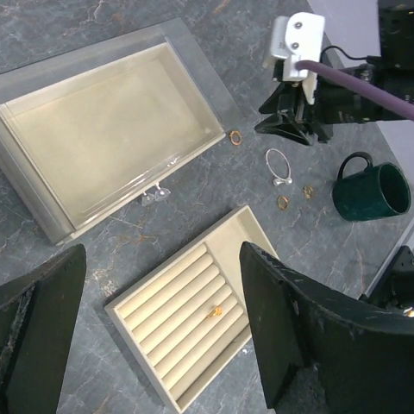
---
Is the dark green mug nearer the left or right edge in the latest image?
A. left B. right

B

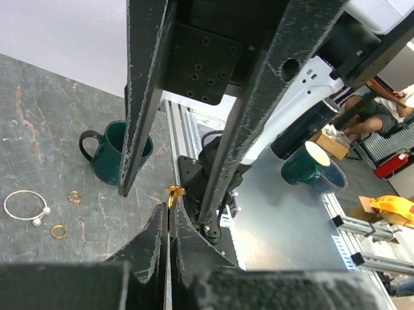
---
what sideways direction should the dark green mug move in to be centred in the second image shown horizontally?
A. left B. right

A

